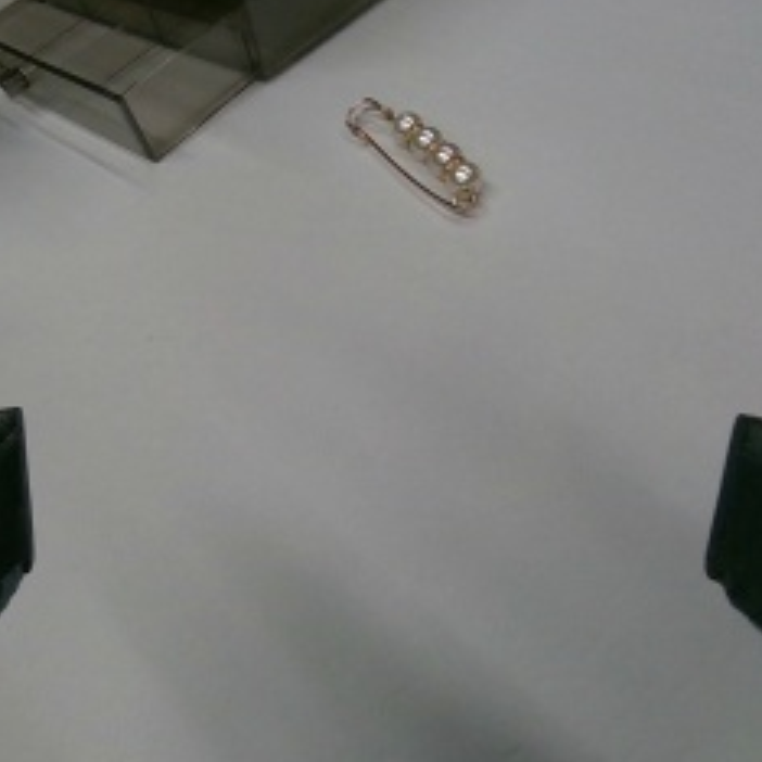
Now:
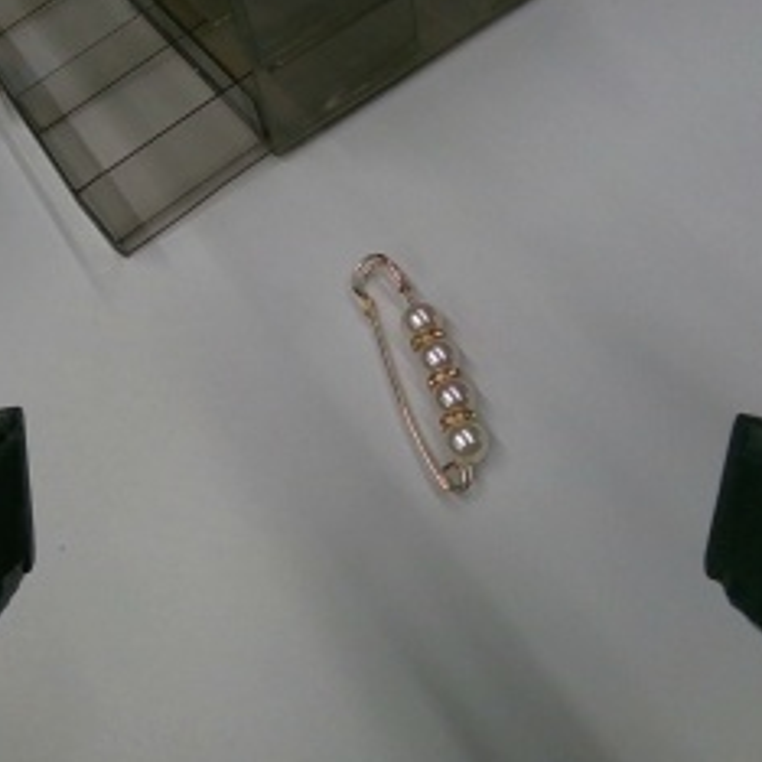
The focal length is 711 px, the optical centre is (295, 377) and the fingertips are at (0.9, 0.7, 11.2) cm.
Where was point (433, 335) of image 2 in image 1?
[421, 127]
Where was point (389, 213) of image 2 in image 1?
[364, 87]
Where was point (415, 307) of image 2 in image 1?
[402, 117]
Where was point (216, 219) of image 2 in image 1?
[225, 126]
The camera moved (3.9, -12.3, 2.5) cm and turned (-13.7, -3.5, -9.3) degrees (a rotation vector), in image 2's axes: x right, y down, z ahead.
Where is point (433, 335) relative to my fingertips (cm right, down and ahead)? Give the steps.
Same point in image 1: (421, 127)
Lens distortion: small
Without the rotation = (421, 127) rotated by (13.7, 3.5, 9.3) degrees = (544, -59)
Shift in y = -59 - 335 = -394 px
Pixels from centre = -59 - 377 = -436 px
Depth = (focal length × move down - pixels from centre × move ahead) / shift = (711 × (-12.3) - (-436) × 2.5) / (-394) = (-8745.3 - (-1090)) / (-394) = -7655.3 / (-394) = 19.4 cm
Right of the camera = (x - centre x) × depth / focal length = (433 - 295) × 19.4 / 711 = 3.8 cm
Down from the camera = (y - centre y) × depth / focal length = (335 - 377) × 19.4 / 711 = -1.1 cm
From the fingertips = (right, down, depth) - fingertips = (3.8, -1.1, 19.4) - (0.9, 0.7, 11.2) = (2.9, -1.8, 8.2) cm
If I closed now, would that point be between the fingertips? no
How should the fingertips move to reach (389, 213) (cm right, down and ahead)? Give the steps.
Same point in image 1: (364, 87)
Lens distortion: small
Without the rotation = (364, 87) rotated by (13.7, 3.5, 9.3) degrees = (489, -119)
Shift in y = -119 - 213 = -332 px
Pixels from centre = -119 - 377 = -496 px
Depth = (focal length × move down - pixels from centre × move ahead) / shift = (711 × (-12.3) - (-496) × 2.5) / (-332) = (-8745.3 - (-1240)) / (-332) = -7505.3 / (-332) = 22.6 cm
Right of the camera = (x - centre x) × depth / focal length = (389 - 295) × 22.6 / 711 = 3.0 cm
Down from the camera = (y - centre y) × depth / focal length = (213 - 377) × 22.6 / 711 = -5.2 cm
From the fingertips = (right, down, depth) - fingertips = (3.0, -5.2, 22.6) - (0.9, 0.7, 11.2) = (2.1, -5.9, 11.4) cm
If I closed now, would that point be between the fingertips? no
